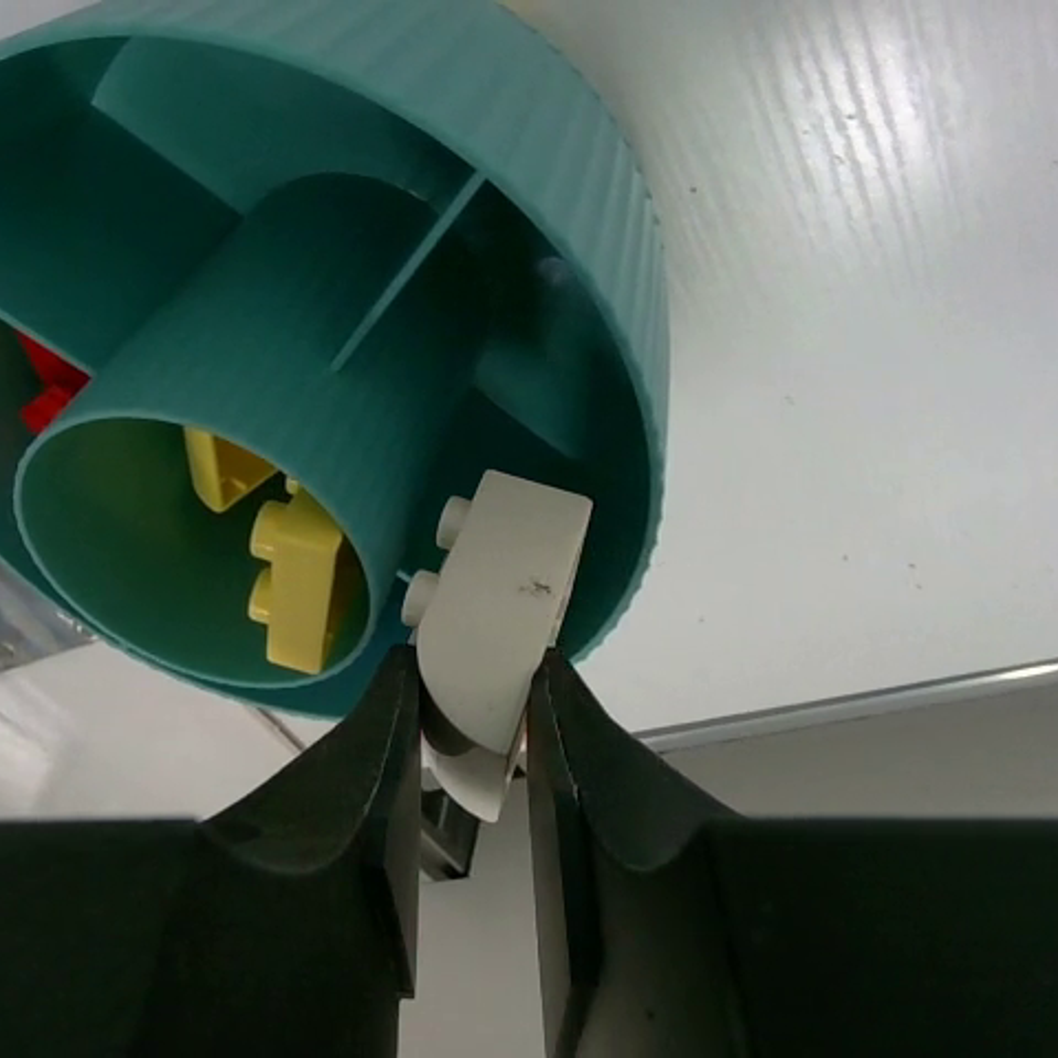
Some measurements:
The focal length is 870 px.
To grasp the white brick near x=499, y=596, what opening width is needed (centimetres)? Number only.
2.3
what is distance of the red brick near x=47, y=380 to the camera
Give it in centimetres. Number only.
19.7
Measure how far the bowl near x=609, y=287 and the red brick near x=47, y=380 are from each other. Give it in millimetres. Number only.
139
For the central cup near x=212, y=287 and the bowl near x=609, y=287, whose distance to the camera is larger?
central cup
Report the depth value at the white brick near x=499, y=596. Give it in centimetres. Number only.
13.5
